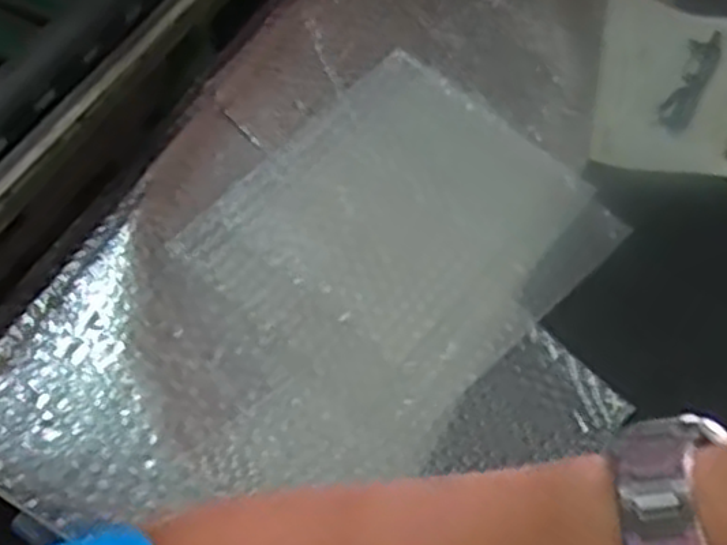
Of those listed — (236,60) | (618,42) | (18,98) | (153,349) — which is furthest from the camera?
(618,42)

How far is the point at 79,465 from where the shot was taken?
0.63 metres

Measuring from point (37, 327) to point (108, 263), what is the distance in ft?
0.23

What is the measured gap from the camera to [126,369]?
0.67 meters

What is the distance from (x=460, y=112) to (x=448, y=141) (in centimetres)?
3.6

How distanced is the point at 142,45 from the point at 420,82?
27.1 centimetres

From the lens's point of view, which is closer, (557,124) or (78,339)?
(78,339)

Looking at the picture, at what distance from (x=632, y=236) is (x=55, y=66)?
1.684 ft

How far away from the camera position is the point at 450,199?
79.1 centimetres

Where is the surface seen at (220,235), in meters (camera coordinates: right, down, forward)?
(-0.110, -0.029, 0.730)

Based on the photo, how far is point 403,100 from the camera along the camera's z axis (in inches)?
32.96

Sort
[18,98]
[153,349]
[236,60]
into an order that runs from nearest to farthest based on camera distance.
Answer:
1. [18,98]
2. [153,349]
3. [236,60]

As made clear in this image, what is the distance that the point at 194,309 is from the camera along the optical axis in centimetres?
70.2

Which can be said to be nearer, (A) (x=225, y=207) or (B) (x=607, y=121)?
(A) (x=225, y=207)

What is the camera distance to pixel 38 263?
2.293 feet

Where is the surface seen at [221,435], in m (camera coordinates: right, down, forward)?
(-0.100, 0.115, 0.669)

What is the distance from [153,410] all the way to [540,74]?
0.49 metres

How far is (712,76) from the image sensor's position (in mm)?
906

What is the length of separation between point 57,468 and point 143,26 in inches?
12.16

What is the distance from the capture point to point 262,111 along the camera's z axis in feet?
2.60

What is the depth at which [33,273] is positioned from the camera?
0.70 metres

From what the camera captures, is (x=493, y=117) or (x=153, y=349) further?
(x=493, y=117)

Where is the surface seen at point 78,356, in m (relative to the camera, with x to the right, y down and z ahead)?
(-0.199, 0.059, 0.662)
